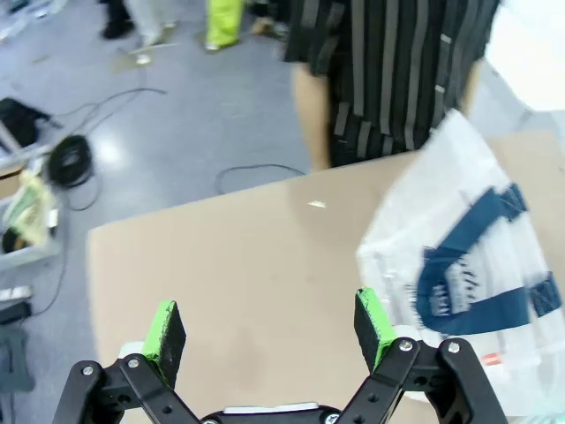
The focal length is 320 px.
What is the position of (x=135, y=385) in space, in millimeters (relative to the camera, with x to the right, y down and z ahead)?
(-43, 50, 78)

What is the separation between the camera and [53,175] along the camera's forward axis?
165.8 cm

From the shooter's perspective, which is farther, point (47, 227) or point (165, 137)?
point (165, 137)

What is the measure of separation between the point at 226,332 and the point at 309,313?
0.133m

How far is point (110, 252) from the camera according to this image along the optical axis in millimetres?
517

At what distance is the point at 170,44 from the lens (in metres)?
2.260

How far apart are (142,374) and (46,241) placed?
5.844 ft

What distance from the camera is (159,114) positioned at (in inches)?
75.02

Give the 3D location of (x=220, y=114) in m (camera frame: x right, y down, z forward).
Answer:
(-0.385, -0.635, 1.899)

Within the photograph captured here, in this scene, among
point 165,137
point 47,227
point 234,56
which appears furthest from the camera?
point 234,56

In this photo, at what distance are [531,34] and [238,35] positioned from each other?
210.9 cm

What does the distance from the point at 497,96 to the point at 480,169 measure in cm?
97.5

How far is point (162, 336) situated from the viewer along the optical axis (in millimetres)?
105

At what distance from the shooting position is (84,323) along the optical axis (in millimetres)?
1347

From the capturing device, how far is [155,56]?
86.40 inches

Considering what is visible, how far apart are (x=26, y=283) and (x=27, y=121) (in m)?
1.194

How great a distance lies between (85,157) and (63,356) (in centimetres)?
117.8

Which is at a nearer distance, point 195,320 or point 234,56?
point 195,320

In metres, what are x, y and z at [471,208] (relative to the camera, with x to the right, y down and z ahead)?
(0.227, -0.010, 0.338)

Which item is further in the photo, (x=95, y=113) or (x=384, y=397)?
(x=95, y=113)

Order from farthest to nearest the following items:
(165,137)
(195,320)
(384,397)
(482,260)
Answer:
1. (165,137)
2. (195,320)
3. (482,260)
4. (384,397)

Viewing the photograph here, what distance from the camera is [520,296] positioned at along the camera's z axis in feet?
0.876

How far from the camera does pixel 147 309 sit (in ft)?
1.570
